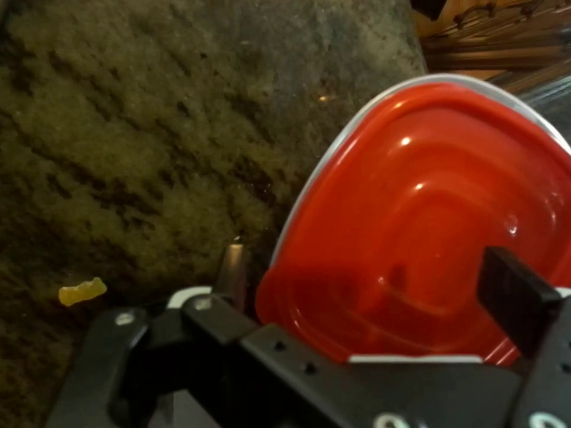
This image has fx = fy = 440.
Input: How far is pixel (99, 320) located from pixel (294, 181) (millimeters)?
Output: 198mm
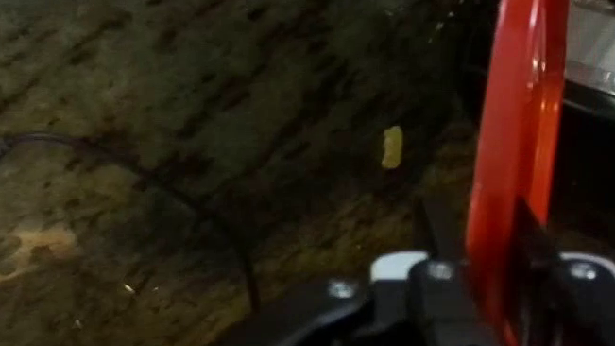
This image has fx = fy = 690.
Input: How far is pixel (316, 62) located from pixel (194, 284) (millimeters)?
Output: 152mm
